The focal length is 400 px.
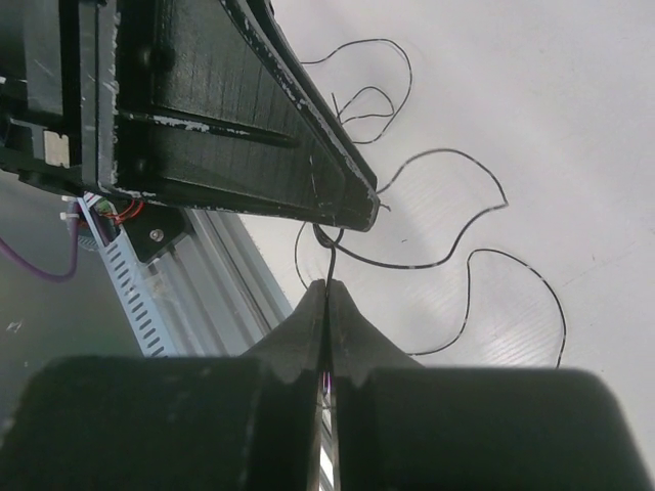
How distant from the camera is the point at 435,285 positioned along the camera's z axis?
0.338 meters

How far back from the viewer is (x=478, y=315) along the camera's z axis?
1.067ft

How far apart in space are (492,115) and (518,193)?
0.075 m

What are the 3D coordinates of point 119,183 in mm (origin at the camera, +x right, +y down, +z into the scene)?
(-60, -17, 112)

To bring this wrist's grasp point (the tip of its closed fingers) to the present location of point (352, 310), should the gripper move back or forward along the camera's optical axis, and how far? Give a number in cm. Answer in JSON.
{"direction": "back", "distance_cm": 3.8}

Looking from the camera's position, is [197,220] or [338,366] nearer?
[338,366]

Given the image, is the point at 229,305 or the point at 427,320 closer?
the point at 427,320

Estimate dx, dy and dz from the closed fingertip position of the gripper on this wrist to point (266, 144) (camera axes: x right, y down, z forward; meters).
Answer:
(-0.018, -0.047, -0.032)

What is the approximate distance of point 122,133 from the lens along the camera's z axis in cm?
10.7

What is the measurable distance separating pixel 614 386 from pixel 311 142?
308 mm

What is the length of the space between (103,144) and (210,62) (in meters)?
0.036

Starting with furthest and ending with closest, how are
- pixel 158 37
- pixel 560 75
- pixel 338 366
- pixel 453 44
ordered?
pixel 453 44
pixel 560 75
pixel 158 37
pixel 338 366

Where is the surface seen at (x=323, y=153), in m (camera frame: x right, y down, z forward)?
(-0.002, -0.028, 0.121)

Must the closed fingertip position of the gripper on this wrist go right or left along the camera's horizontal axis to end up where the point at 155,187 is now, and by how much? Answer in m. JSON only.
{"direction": "left", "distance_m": 0.051}

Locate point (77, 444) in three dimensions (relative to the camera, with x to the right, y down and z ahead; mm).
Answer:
(-19, 15, 28)

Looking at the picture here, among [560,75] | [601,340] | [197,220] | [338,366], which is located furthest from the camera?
[197,220]

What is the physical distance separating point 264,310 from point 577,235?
27.8cm

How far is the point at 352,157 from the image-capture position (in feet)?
0.411

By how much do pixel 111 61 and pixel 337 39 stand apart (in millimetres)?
351

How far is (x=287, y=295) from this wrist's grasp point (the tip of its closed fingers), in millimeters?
232

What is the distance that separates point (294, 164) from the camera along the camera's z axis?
121 millimetres

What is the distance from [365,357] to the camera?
0.080 m

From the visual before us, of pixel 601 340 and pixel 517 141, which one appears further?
pixel 517 141

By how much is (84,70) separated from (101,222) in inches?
16.51

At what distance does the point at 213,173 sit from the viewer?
118 mm

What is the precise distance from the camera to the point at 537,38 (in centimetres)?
34.8

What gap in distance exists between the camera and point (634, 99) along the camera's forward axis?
1.048ft
